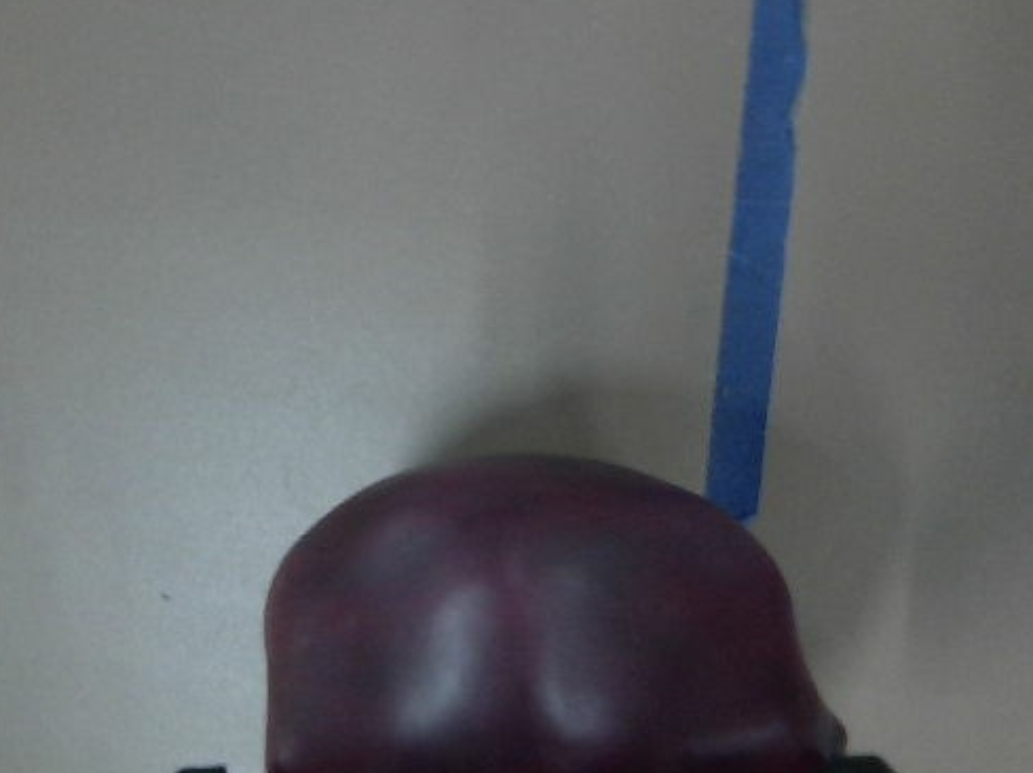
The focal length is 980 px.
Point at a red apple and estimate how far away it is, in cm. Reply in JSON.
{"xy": [552, 723], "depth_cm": 13.3}
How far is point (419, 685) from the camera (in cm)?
13.6
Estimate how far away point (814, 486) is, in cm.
17.7
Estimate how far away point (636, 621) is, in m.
0.138
